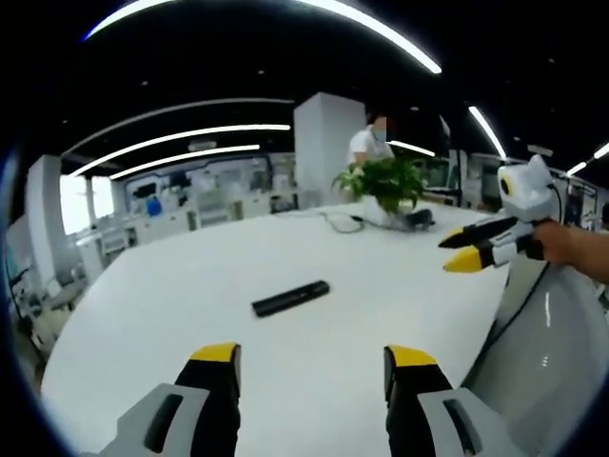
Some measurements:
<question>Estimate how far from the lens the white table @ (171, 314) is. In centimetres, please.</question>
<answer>Somewhere near 30.7 centimetres.</answer>
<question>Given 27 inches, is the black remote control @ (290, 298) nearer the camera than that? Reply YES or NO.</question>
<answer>YES</answer>
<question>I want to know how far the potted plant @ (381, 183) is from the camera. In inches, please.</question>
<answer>Close to 28.0 inches.</answer>
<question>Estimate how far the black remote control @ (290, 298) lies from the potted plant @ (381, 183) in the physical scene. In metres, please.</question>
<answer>roughly 0.568 metres</answer>
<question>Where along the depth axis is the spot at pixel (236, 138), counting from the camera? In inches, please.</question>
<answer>Maybe 155.6 inches.</answer>
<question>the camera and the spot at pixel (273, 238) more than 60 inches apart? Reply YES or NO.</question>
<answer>NO</answer>
